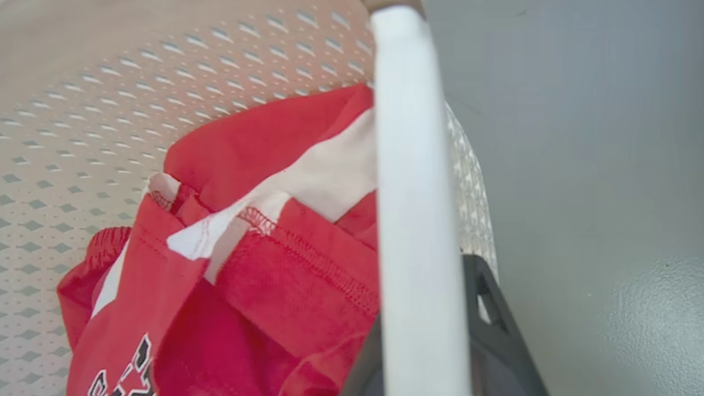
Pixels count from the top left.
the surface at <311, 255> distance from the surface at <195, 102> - 4.0 inches
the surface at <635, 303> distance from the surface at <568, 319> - 1.1 inches
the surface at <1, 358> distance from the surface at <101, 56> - 6.7 inches
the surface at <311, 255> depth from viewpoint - 5.8 inches
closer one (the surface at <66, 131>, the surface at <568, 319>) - the surface at <568, 319>
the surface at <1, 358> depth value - 9.6 inches
